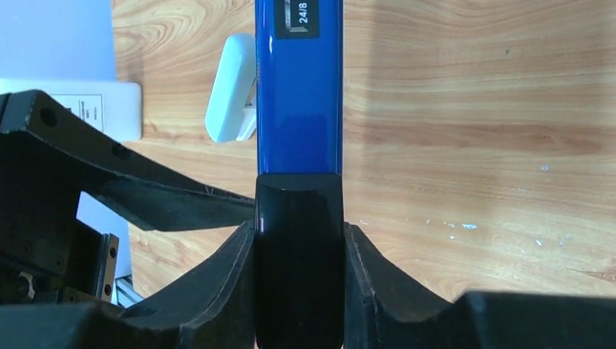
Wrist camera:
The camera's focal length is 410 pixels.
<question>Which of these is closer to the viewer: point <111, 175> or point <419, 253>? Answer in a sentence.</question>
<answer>I'd say point <111, 175>.</answer>
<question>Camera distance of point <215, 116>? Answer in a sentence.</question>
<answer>That's 347 millimetres.</answer>
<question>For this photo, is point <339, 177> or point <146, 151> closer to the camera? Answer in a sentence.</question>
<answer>Point <339, 177> is nearer the lens.</answer>
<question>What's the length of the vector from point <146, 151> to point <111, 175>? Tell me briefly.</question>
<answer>Estimated: 394 millimetres.</answer>
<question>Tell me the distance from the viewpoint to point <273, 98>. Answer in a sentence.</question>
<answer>The camera is 122 millimetres from point <273, 98>.</answer>
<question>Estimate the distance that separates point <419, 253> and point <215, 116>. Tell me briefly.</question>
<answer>Around 198 millimetres, point to point.</answer>
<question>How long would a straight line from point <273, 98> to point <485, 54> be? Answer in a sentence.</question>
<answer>My estimate is 159 millimetres.</answer>
